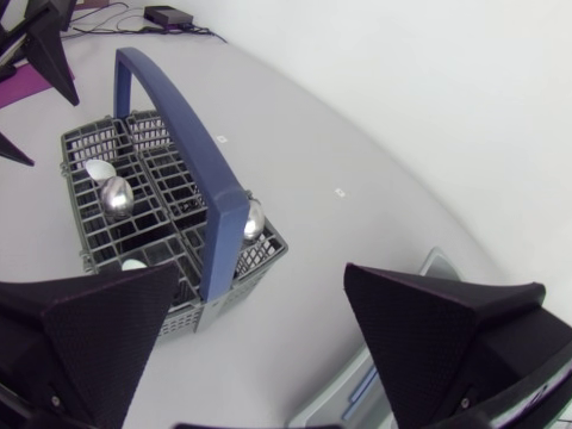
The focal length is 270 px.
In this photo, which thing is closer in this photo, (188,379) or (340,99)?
(188,379)

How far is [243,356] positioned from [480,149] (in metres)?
0.639

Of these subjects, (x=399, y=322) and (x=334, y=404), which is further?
(x=334, y=404)

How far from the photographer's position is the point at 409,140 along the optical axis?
62.6 centimetres

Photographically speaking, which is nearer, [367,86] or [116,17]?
[367,86]

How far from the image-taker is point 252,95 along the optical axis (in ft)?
1.991

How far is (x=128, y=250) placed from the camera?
0.560ft

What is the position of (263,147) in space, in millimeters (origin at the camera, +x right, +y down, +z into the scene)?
(-40, -126, 495)

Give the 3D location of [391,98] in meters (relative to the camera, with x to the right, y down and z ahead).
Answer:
(0.272, -0.289, 0.605)

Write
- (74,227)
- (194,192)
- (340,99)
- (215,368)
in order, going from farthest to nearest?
1. (340,99)
2. (74,227)
3. (215,368)
4. (194,192)

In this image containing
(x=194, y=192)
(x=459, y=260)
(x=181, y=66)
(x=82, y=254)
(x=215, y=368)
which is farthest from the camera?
(x=181, y=66)

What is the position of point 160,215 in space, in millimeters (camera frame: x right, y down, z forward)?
(-100, 1, 200)

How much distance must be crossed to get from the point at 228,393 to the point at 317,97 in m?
0.748

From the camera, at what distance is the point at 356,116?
2.269 feet

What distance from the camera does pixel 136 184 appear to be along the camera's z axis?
0.211 m

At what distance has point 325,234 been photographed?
415mm

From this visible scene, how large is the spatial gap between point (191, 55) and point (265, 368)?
798mm

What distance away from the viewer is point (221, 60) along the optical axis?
0.699 m

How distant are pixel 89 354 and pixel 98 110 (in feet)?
1.749

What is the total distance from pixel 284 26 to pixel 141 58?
2.317 ft

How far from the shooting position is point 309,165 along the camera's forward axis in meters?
0.509

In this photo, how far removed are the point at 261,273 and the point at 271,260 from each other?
0.014 meters

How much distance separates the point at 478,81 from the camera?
1.443 feet
